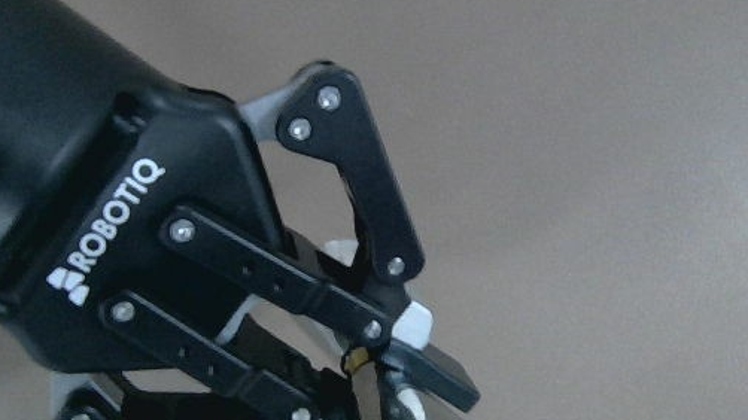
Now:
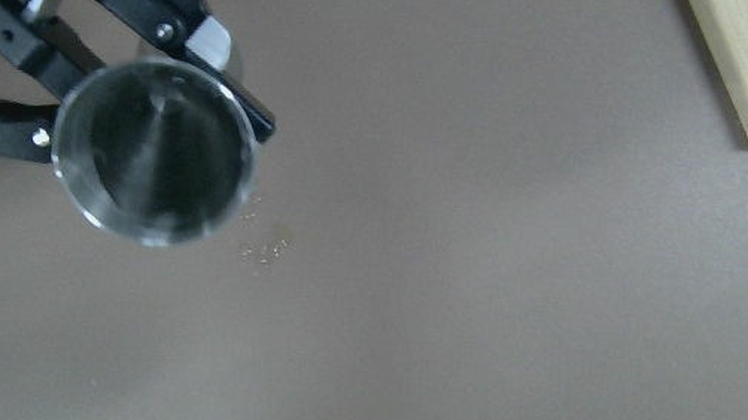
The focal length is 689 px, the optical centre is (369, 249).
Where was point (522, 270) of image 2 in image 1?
out of view
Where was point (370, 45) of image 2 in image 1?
[480, 186]
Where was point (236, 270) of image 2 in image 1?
out of view
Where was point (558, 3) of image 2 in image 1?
[693, 117]
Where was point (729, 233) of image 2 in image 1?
out of view
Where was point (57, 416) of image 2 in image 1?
out of view
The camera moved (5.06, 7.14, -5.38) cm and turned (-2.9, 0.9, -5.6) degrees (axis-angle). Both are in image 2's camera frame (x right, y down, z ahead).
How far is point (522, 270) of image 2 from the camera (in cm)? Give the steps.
Match in image 1: out of view, so can't triangulate
Depth ≈ 38.8 cm
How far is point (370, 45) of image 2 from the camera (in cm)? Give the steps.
Match in image 1: (480, 186)
Lens distortion: small
Corrected for the turn = (480, 186) rotated by (2.9, -0.9, 5.6) degrees = (477, 162)
Disparity in y = 162 - 45 = 117 px
Pixels from centre = 162 - 249 = -87 px
Depth = (focal length * move down - pixels from centre * move ahead) / disparity = (689 * 7.14 - (-87) * (-5.38)) / 117 = (4919.46 - 468.06) / 117 = 4451.4 / 117 = 38.0 cm
